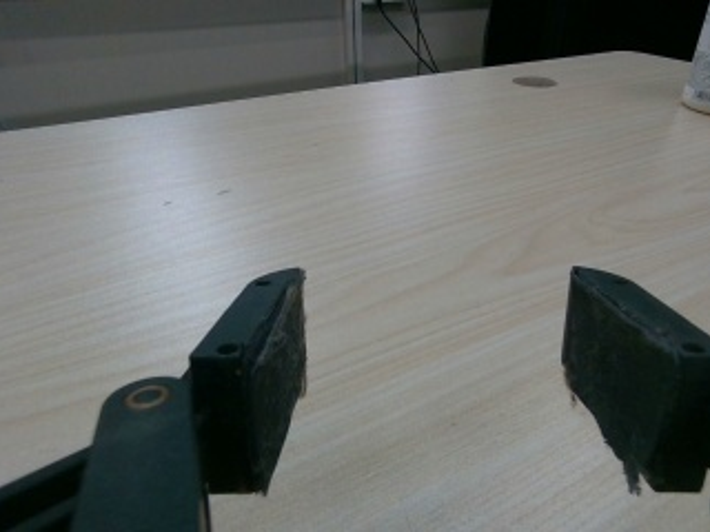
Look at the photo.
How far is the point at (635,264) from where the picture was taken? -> Close to 0.228 meters.
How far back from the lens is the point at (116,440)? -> 0.060 meters.
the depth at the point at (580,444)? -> Maybe 0.147 meters.
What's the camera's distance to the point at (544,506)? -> It's roughly 0.131 meters from the lens.
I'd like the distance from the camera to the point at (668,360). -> Estimated at 0.066 meters.
